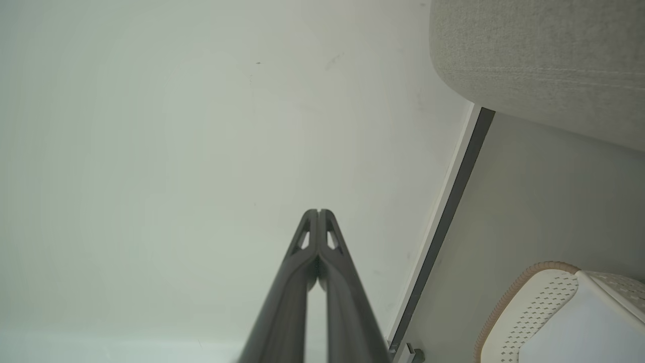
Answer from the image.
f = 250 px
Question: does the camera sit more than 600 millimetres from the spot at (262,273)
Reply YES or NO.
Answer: YES

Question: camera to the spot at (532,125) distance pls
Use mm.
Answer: About 514 millimetres.

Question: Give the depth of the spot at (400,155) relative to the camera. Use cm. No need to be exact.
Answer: Looks like 66 centimetres.

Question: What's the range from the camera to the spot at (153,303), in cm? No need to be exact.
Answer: 86 centimetres or so.

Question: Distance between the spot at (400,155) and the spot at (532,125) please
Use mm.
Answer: Looks like 287 millimetres.

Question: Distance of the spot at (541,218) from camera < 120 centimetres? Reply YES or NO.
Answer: YES

